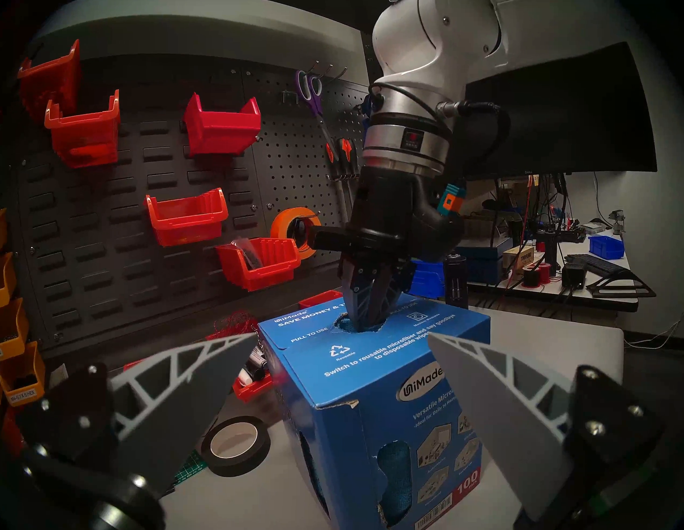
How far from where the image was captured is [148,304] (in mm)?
440

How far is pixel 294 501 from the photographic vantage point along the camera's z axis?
0.972ft

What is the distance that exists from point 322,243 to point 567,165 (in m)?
0.583

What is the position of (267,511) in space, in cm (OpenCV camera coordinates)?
(-9.6, 31.9, 28.2)

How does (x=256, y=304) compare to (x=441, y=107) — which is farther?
(x=256, y=304)

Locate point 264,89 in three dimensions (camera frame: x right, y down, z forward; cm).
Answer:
(-17.7, -40.3, 55.7)

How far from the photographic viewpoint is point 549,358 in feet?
1.614

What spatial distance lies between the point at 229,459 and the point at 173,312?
281 mm

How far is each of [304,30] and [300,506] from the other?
3.762ft

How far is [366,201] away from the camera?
22.5 centimetres

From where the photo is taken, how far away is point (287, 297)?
628 mm

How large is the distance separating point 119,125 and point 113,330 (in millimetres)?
365

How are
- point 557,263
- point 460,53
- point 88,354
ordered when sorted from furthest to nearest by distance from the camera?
point 557,263, point 88,354, point 460,53

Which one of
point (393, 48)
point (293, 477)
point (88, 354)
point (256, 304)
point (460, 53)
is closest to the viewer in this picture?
point (460, 53)

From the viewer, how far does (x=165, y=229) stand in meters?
0.325

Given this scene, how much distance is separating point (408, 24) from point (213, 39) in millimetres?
665

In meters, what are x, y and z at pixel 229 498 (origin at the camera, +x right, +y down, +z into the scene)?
(-0.157, 0.325, 0.302)

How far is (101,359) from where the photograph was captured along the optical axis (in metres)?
0.387

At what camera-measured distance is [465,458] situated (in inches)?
9.50

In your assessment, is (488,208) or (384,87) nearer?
(384,87)

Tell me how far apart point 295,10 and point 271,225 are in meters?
0.735

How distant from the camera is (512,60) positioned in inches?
6.86
